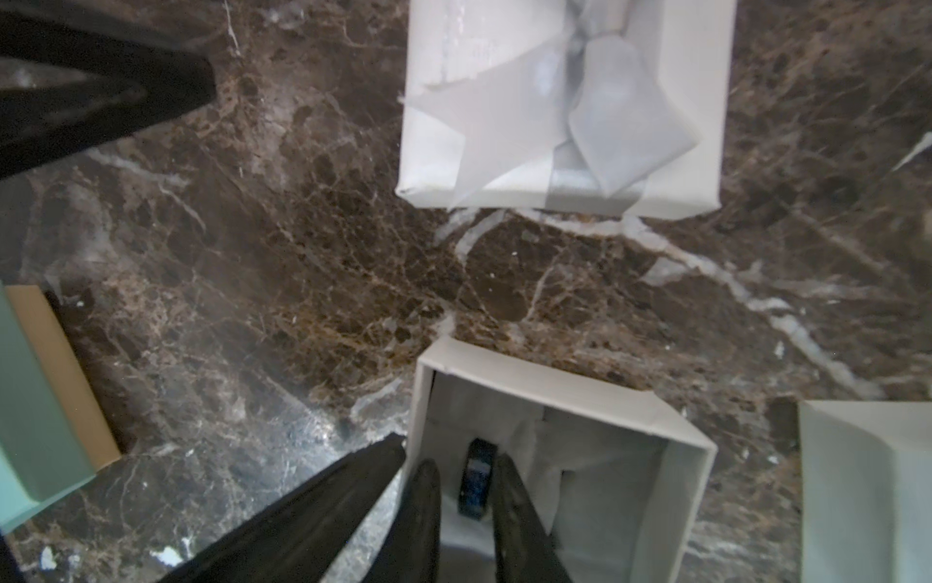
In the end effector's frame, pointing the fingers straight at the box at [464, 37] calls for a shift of 1mm to the left and 102mm up.
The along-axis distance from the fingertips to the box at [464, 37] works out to 26mm.
